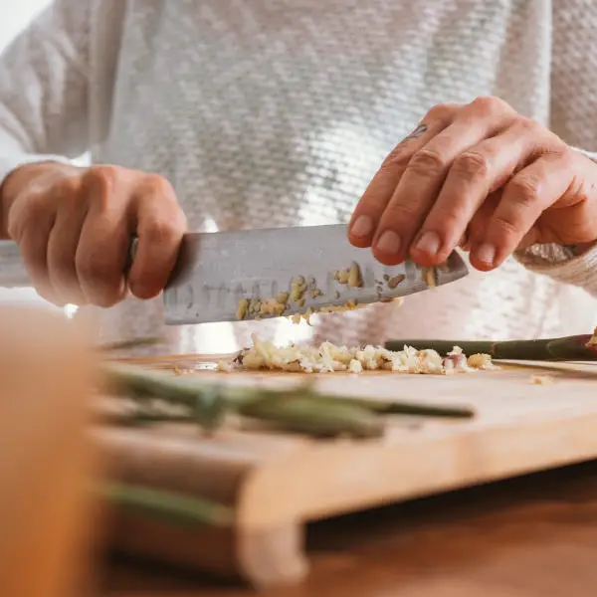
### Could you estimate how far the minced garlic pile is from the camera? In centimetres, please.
70.9

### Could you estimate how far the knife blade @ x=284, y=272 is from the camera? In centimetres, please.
76.3

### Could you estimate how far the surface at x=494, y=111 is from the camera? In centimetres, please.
79.1

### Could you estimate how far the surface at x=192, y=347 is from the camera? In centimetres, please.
105.1

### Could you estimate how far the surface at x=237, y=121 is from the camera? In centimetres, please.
104.3

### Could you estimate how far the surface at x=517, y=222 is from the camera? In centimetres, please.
72.6

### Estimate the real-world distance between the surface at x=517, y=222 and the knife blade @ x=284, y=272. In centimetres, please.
13.5

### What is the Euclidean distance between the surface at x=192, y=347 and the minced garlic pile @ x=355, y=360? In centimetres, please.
36.0

